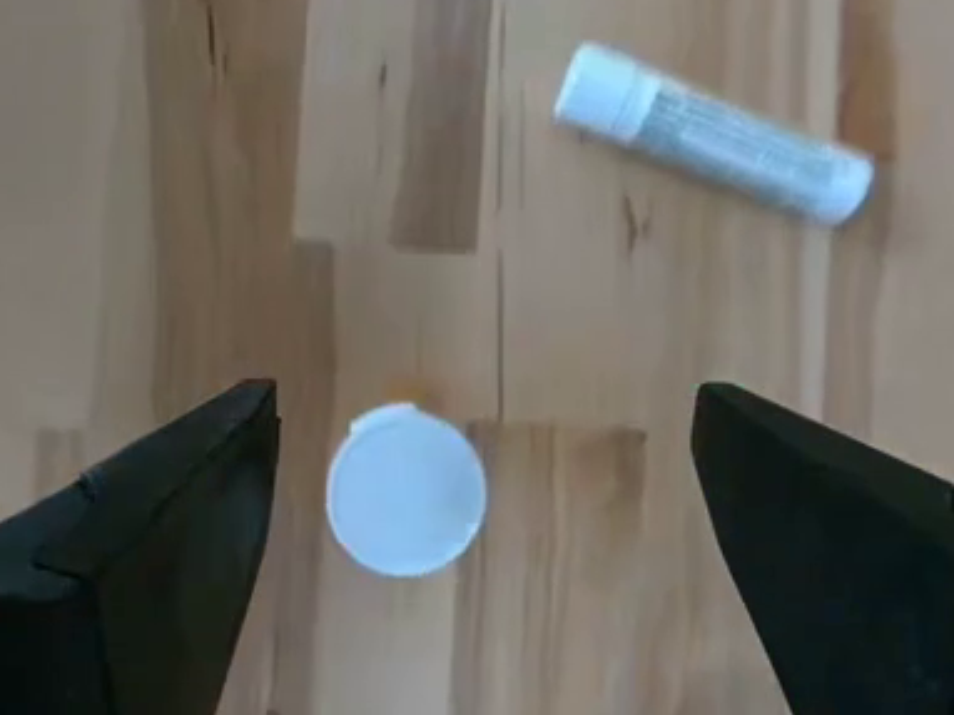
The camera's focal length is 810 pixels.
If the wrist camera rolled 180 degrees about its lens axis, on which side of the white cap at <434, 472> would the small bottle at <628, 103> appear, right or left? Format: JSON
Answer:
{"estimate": "left"}
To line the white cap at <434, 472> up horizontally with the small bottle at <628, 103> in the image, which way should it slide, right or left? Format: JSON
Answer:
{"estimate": "right"}
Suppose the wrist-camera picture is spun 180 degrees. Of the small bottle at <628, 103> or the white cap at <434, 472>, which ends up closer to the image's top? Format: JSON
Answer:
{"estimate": "the white cap"}
